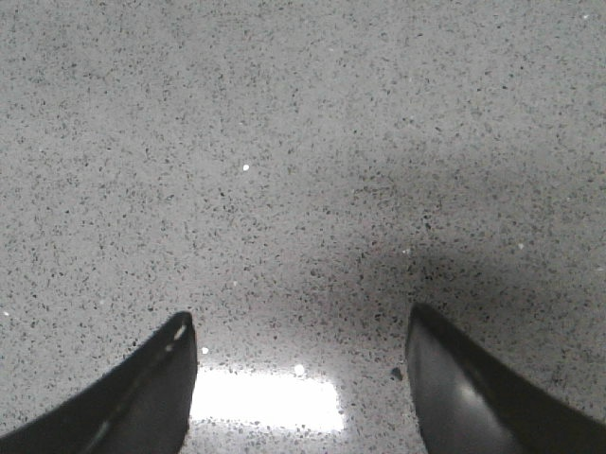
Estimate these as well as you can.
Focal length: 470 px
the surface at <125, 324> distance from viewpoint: 29 cm
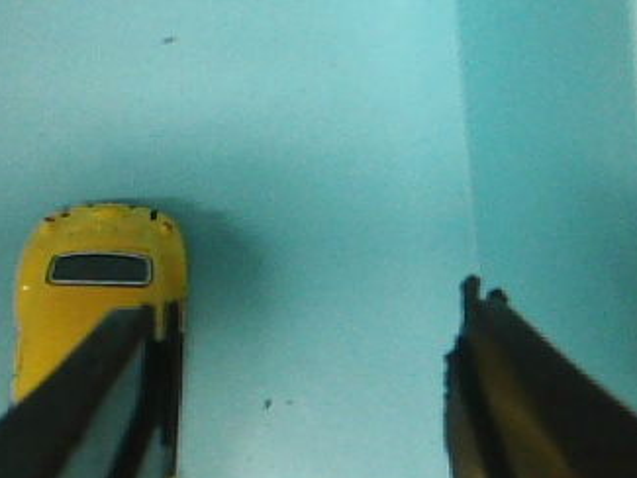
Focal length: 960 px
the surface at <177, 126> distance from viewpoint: 30 cm
